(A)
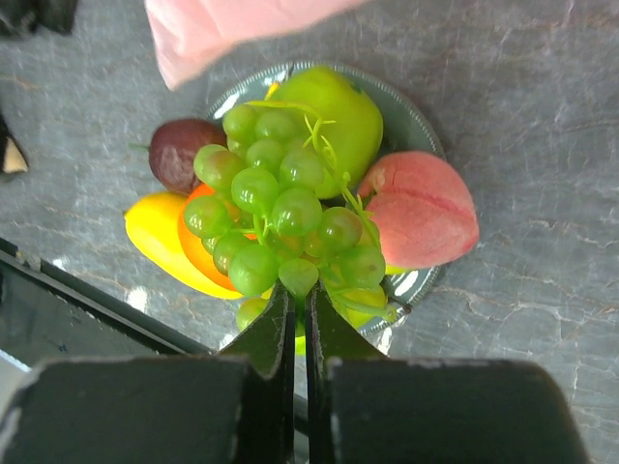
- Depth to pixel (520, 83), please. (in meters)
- 0.249 meters.
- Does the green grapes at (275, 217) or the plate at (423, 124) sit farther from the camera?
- The plate.
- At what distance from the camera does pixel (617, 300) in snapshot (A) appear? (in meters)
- 0.260 meters.
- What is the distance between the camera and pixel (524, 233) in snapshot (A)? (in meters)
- 0.268 meters.
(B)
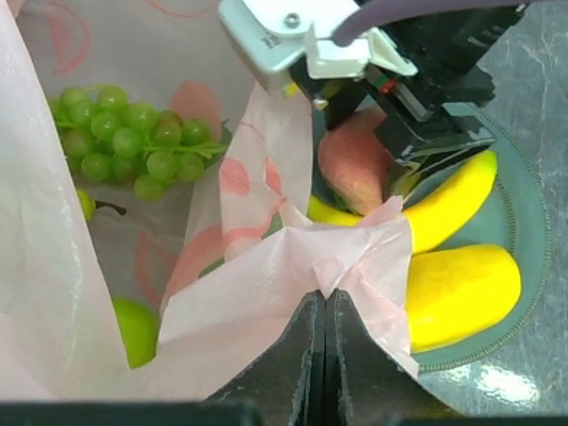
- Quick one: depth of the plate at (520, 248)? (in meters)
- 0.417 meters.
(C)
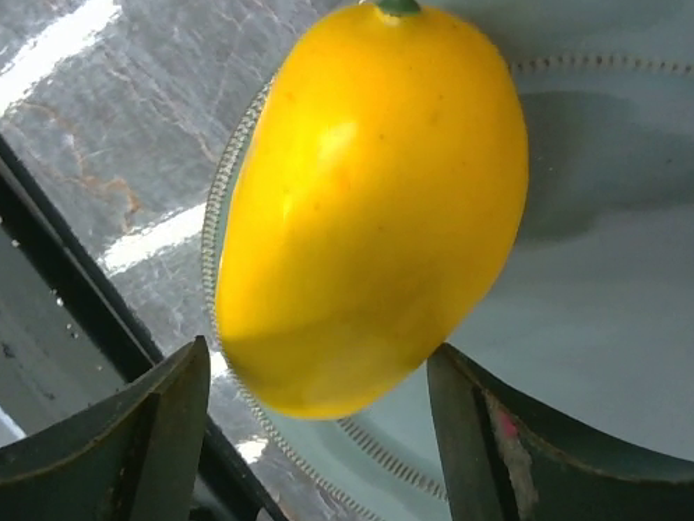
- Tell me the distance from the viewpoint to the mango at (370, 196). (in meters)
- 0.104 meters.
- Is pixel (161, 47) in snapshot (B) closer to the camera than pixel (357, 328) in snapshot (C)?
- No.
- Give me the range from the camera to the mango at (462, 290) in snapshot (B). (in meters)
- 0.349 meters.
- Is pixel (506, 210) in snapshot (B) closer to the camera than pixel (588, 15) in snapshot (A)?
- No.
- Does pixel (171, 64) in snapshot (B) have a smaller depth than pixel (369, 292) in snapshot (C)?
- No.
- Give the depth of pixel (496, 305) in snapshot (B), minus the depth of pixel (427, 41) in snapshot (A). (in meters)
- 0.094 meters.
